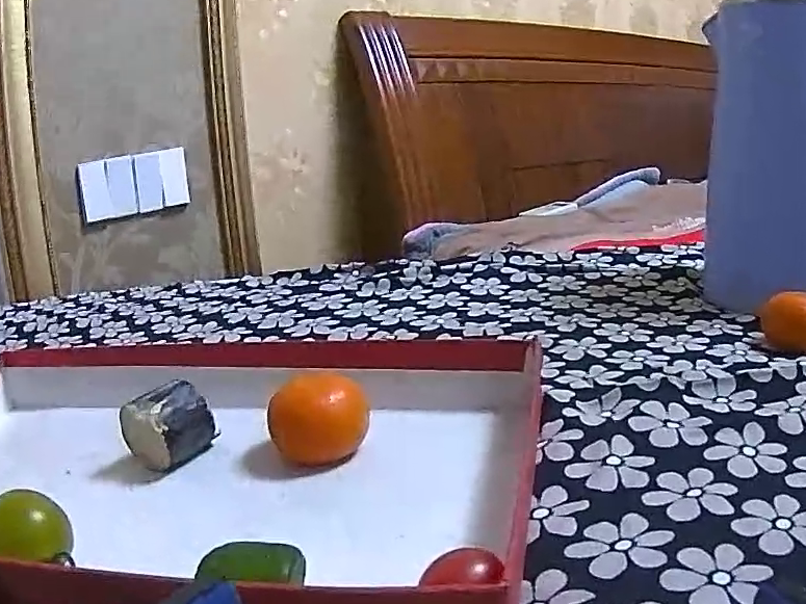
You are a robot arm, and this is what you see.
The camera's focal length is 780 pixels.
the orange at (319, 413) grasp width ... 4.3 centimetres
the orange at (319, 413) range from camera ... 31.1 centimetres
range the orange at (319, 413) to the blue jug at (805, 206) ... 35.8 centimetres
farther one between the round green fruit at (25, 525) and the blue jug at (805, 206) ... the blue jug
